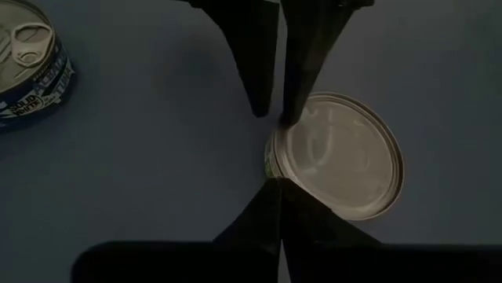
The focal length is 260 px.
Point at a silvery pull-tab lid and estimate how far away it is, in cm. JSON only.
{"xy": [28, 51], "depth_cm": 14.6}
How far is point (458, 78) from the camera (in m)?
0.265
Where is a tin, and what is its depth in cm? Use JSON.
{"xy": [337, 154], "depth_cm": 16.2}
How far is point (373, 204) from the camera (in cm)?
15.2
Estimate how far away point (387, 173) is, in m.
0.165
